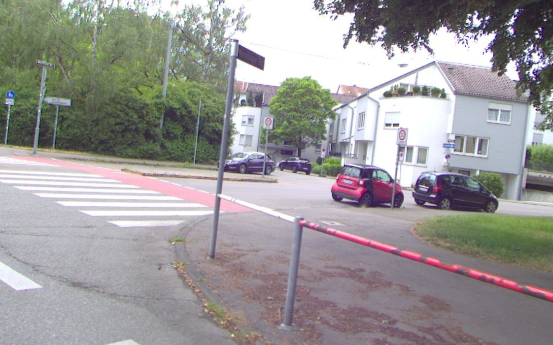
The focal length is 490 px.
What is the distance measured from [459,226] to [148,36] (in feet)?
79.6

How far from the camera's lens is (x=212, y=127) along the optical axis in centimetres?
3514

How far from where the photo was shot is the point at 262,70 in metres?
7.48

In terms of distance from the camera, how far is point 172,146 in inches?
1288

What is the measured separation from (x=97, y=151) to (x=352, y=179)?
1771 cm

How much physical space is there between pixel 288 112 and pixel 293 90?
2.98 metres

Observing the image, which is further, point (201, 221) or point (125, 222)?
point (201, 221)

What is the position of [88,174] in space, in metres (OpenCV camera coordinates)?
(-6.20, 0.07, 16.07)

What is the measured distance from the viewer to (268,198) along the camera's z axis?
680 inches

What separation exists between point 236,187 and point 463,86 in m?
26.5

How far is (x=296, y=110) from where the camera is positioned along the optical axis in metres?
60.2

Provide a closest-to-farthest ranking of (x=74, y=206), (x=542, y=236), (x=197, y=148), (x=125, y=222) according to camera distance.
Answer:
(x=125, y=222) < (x=74, y=206) < (x=542, y=236) < (x=197, y=148)

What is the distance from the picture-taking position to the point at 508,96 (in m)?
38.2

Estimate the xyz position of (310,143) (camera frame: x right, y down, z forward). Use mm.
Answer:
(4157, -3397, 58836)

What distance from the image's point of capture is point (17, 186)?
11579 mm

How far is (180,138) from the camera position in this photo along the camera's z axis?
33.6m

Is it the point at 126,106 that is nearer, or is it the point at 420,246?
the point at 420,246

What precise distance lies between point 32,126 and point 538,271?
2686 cm

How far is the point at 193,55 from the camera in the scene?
157 feet

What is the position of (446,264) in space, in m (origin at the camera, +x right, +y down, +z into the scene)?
(2.75, 1.42, 7.90)

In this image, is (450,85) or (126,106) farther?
(450,85)

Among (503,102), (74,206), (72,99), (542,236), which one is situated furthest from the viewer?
(503,102)

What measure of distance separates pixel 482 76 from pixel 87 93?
31520 mm
